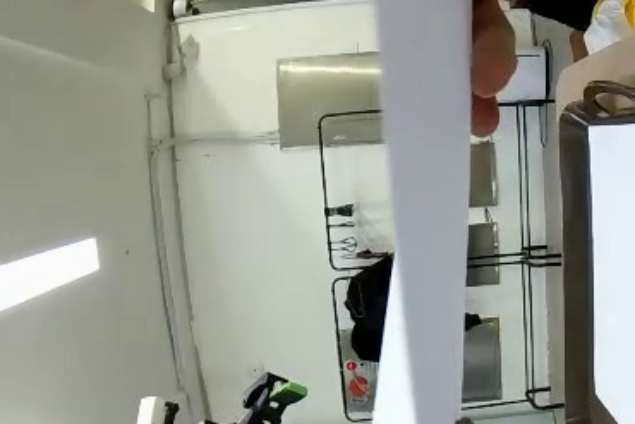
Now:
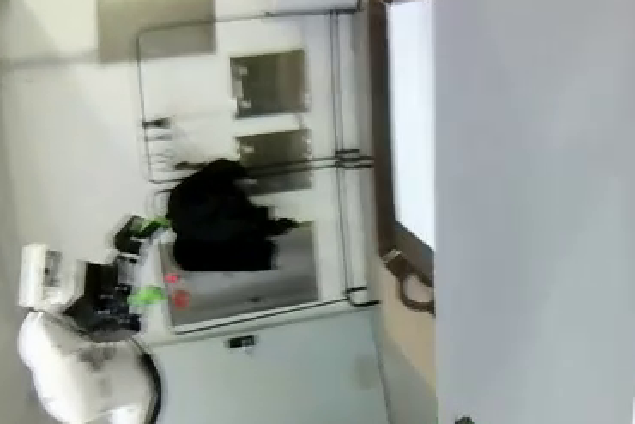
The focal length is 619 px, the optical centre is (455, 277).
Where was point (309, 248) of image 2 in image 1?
[493, 344]
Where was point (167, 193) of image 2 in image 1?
[347, 280]
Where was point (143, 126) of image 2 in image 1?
[325, 212]
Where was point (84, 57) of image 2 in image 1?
[265, 137]
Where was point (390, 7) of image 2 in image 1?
[590, 127]
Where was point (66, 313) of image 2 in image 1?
out of view
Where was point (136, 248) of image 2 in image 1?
[266, 414]
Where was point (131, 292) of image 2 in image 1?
out of view
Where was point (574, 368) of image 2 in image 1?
out of view
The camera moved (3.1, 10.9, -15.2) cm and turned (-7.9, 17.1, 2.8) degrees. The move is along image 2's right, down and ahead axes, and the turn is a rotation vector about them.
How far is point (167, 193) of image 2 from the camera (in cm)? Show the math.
Same point in image 1: (347, 280)
Lens distortion: too large to triangulate
Depth ≈ 392.2 cm
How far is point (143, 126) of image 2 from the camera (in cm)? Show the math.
Same point in image 1: (325, 212)
Lens distortion: too large to triangulate
Depth ≈ 372.8 cm
